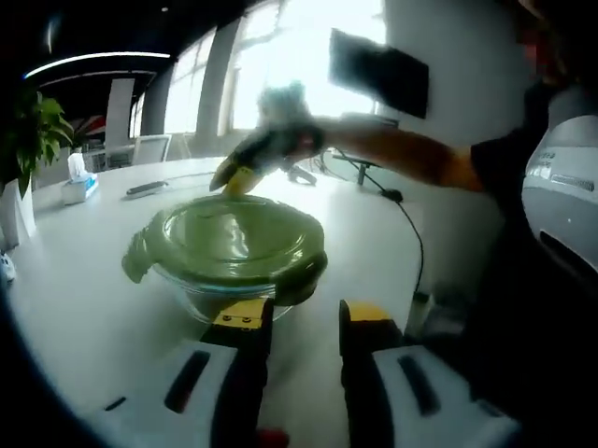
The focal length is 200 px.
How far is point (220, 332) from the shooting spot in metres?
0.07

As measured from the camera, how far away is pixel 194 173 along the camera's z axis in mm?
668

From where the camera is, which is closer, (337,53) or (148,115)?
(337,53)

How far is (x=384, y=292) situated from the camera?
21.7cm

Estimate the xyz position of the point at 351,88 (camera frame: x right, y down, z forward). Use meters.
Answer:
(0.220, -0.598, 0.770)

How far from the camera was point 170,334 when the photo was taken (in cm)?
11.5

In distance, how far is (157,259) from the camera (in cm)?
10.2

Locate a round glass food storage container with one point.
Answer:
(210, 297)

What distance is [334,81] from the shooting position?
74.5 centimetres

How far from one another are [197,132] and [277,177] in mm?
2298

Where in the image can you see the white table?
(84, 309)

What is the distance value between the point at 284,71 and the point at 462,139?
158.9 cm

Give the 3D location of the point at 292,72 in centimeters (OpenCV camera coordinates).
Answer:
(-10.7, -130.7, 145.6)

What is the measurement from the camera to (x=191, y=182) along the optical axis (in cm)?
54.1

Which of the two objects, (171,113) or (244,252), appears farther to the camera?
(171,113)

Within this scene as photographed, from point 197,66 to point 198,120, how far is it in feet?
3.98

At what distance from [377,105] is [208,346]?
1241 millimetres

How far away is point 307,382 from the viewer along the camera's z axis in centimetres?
10.7

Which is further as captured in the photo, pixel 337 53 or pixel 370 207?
pixel 337 53
